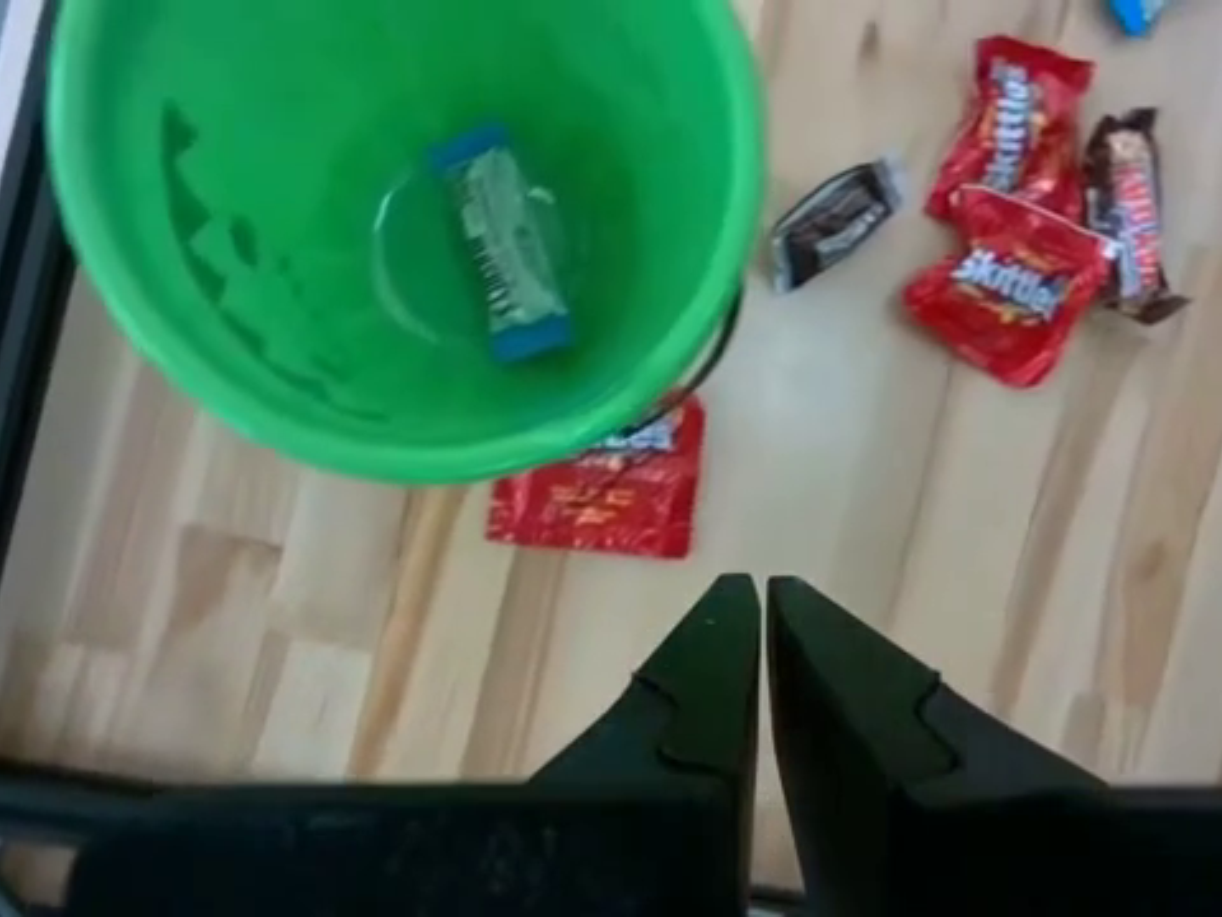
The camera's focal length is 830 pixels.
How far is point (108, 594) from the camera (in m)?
0.316
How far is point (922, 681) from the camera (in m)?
0.075
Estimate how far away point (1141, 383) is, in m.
0.378
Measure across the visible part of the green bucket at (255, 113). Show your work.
Actual span: about 16.1 cm
Edge pixels: (72, 241), (752, 241)
Span in pixels = 752 - 72 = 680 px
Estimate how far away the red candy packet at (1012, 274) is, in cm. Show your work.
Actual span: about 7.1 cm
Edge pixels: (968, 360), (1046, 208)
Span in pixels = sqrt((1046 - 968)^2 + (360 - 208)^2) = 171 px
Distance from the camera = focal length * actual span / span in pixels = 830 * 7.1 / 171 = 34.5 cm
